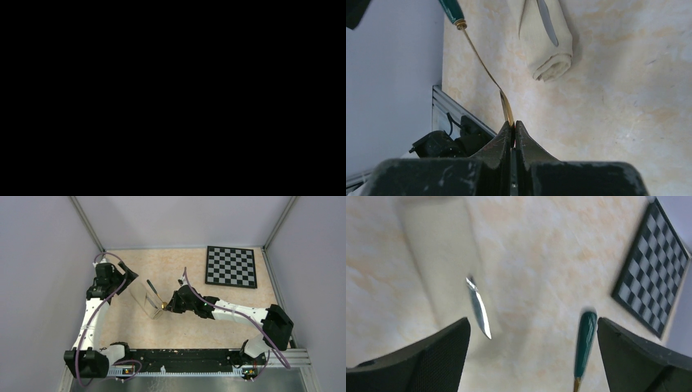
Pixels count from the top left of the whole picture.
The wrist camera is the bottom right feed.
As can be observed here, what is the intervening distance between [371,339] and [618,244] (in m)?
0.546

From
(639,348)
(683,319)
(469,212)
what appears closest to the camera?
(639,348)

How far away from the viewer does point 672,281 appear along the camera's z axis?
0.679 metres

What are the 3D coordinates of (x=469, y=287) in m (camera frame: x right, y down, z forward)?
(-0.078, -0.010, 0.354)

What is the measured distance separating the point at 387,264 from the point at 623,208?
1.753ft

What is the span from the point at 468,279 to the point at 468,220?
3.52 inches

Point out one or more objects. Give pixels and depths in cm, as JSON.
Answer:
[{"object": "black-and-white checkered board", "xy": [651, 269], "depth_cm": 60.4}, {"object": "silver knife", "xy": [479, 309], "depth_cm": 36.5}, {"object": "long narrow case", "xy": [440, 256], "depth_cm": 32.5}]

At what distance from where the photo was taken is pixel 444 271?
33.1 centimetres

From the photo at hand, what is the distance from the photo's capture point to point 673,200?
59.6 cm

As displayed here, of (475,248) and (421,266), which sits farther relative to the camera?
(475,248)

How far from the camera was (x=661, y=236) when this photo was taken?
24.17 inches

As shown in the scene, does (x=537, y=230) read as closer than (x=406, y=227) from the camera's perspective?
No

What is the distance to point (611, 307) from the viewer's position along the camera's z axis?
1.825 ft

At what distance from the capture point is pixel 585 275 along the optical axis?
0.492 m

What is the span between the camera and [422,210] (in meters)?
0.293

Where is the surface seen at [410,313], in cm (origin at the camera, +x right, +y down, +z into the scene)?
(-15.2, 2.8, 31.6)

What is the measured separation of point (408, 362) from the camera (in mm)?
78

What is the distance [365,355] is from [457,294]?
141 mm
